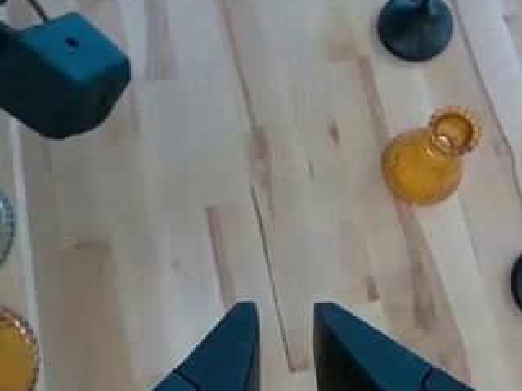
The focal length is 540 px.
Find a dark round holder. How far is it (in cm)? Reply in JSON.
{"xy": [414, 23], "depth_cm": 47.9}
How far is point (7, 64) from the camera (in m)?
0.216
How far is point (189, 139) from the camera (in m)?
0.488
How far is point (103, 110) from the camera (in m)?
0.248
